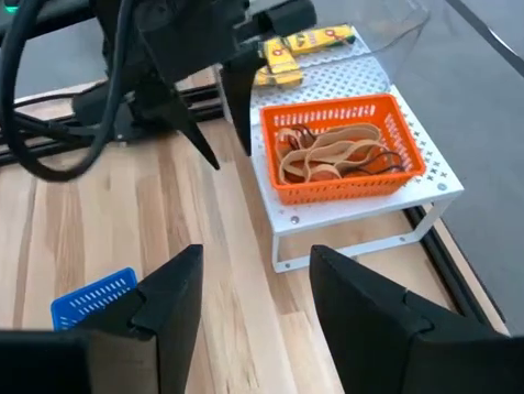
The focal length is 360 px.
Check whether the rack seen at 344,210 sits less than 10 cm away from the jaw tips. no
Check whether the orange basket seen at 344,146 sits less than 50 cm away from the jaw tips. yes
